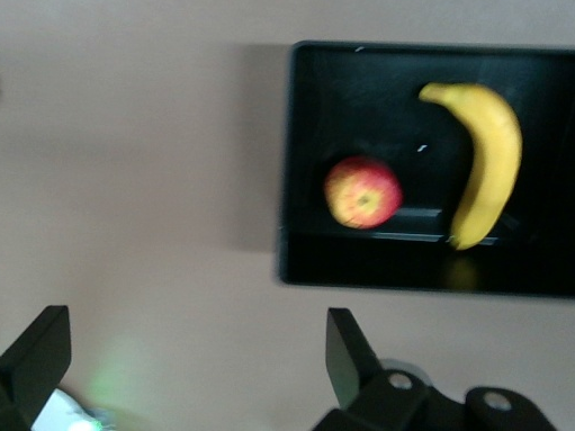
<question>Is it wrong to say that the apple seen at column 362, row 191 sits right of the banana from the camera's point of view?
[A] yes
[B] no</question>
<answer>[A] yes</answer>
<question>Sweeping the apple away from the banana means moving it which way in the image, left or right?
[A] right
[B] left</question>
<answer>[B] left</answer>
